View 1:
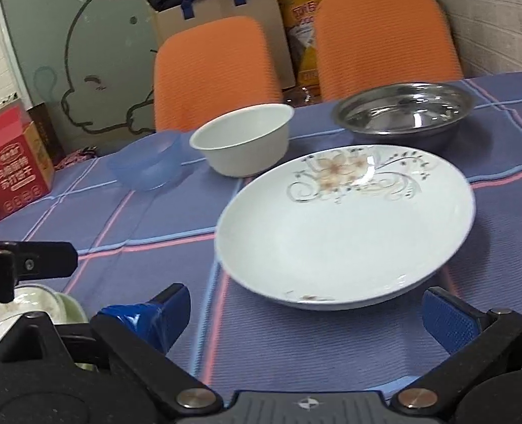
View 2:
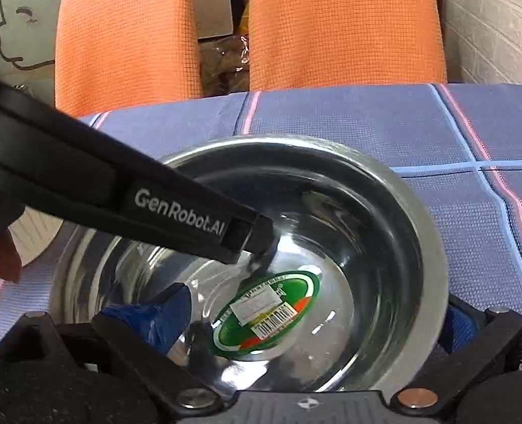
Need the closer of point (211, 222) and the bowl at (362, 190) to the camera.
Point (211, 222).

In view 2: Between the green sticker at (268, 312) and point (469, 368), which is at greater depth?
The green sticker at (268, 312).

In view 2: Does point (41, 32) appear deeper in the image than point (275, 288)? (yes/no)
Yes.

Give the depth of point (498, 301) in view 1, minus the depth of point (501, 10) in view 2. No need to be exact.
-36 cm.

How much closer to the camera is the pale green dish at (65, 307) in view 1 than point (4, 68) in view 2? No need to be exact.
100 cm.

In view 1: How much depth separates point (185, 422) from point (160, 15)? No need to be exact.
Approx. 105 cm.

